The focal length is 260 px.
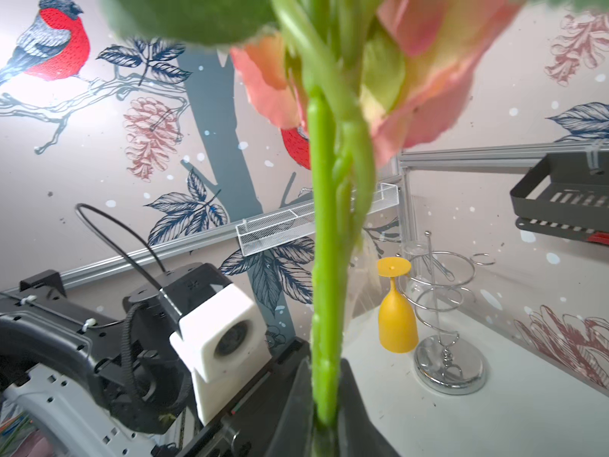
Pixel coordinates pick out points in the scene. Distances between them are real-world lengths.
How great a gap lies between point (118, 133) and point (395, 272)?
0.640 meters

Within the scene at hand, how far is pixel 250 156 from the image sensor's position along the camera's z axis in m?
0.675

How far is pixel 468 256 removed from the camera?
2.251 ft

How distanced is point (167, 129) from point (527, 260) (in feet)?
2.844

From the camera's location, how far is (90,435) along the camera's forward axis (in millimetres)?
354

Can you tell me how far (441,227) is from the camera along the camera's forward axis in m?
0.747

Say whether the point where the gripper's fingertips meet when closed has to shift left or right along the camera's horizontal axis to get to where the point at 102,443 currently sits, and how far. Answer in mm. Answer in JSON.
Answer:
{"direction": "left", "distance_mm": 268}

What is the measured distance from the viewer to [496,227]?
58.9 cm

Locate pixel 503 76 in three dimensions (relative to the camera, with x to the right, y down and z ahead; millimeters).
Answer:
(407, -289, 487)

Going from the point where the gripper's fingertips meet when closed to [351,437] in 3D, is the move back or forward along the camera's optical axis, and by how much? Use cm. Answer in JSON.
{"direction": "back", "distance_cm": 3.4}

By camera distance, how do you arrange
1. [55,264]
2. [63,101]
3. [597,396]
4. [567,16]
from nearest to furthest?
[567,16], [597,396], [63,101], [55,264]

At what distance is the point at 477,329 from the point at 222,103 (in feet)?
2.746

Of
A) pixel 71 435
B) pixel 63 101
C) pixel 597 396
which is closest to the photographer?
pixel 71 435

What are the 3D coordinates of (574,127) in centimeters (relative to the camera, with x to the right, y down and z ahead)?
(47.5, -16.5, 40.8)

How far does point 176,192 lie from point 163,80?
0.231 meters

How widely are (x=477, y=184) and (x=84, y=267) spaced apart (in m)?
0.933

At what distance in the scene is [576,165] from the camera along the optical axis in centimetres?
37.9

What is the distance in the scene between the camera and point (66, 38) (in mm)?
521

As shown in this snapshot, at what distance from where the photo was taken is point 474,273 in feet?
2.219

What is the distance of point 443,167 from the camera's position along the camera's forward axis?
2.220 ft

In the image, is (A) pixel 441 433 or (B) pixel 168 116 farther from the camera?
(B) pixel 168 116

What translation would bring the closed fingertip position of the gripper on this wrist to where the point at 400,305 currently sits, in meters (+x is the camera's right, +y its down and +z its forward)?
(0.188, 0.096, 0.410)

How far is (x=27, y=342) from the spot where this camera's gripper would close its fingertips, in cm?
36.9

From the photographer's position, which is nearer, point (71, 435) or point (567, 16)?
point (71, 435)

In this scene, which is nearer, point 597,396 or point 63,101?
point 597,396

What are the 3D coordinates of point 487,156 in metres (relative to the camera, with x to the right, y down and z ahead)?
(0.395, -0.145, 0.518)

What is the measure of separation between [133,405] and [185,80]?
593 millimetres
